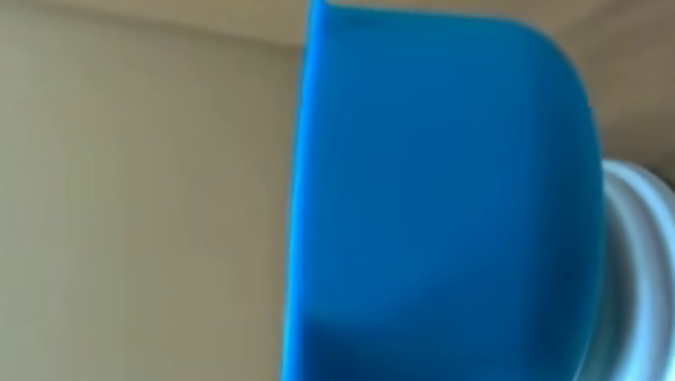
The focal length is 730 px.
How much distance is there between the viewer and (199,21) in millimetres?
963

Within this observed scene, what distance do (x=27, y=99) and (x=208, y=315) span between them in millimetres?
397

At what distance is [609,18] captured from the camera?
1.367 ft

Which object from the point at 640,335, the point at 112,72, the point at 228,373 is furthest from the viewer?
the point at 228,373

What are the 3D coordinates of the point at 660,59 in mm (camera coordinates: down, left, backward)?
(-66, -161, -373)

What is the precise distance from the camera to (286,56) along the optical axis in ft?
3.551

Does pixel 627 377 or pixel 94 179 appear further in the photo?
pixel 94 179

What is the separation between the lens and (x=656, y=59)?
0.377 m

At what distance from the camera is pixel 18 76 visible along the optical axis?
945 mm

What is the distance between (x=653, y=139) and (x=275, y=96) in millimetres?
761

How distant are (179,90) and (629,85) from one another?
74.2 centimetres

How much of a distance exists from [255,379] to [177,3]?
0.567m

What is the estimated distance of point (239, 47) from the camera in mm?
1053

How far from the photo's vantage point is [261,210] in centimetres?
108.5

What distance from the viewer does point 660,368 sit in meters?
0.310

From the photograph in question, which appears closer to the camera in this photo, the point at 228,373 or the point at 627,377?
the point at 627,377

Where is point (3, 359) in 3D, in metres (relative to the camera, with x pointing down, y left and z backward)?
(0.234, 0.463, -0.964)

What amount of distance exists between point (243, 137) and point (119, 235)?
229 mm

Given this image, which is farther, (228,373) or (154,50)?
(228,373)

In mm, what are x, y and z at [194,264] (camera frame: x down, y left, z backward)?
(108, 211, -1052)

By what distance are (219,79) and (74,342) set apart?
1.406 feet

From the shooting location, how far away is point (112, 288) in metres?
1.011

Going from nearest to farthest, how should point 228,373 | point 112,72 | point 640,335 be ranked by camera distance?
point 640,335, point 112,72, point 228,373
